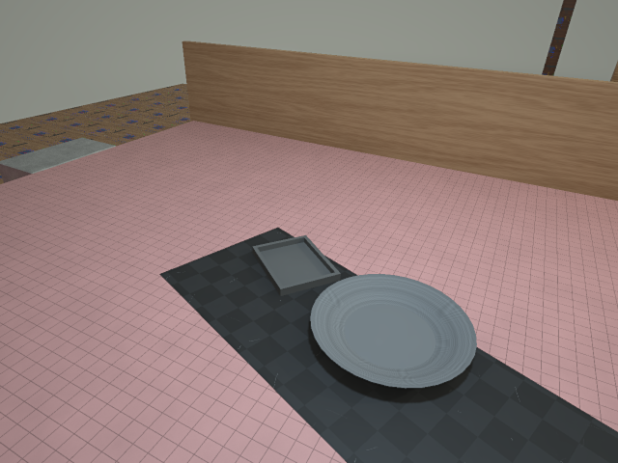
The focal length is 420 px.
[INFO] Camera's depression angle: 30°
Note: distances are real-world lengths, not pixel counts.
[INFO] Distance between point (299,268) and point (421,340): 20.4 cm
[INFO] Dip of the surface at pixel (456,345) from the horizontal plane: 29°
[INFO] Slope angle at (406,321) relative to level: 0°
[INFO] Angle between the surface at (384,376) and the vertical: 62°
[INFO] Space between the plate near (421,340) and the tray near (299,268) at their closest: 2.8 cm
